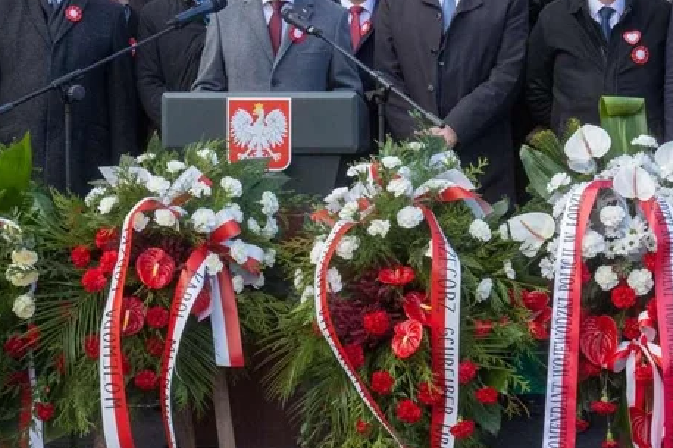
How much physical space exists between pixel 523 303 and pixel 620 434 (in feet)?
1.96

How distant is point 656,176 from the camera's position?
18.7ft

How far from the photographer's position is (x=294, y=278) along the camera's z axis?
5833 millimetres

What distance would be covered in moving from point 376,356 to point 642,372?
84 centimetres

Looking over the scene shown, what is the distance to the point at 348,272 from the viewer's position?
18.5 ft

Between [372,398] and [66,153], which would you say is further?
[66,153]

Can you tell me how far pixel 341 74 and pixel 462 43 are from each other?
531 mm

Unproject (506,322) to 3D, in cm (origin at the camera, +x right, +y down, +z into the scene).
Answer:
(54, 32, 570)

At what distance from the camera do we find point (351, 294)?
5.66 m

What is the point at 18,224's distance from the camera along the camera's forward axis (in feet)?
19.4

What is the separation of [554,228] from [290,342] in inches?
37.1

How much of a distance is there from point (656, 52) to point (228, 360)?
2385 mm

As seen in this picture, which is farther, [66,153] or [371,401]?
[66,153]

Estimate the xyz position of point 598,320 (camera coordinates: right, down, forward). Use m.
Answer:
(0.83, 0.31, 5.66)

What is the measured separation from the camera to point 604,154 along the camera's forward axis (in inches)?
227

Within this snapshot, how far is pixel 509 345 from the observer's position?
571 cm

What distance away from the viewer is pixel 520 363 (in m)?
6.09

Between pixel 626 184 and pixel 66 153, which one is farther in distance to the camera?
pixel 66 153

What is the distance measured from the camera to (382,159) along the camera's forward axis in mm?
5761

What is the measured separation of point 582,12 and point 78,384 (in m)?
2.71

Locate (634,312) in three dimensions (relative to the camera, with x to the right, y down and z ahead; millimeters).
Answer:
(953, 283, 5708)
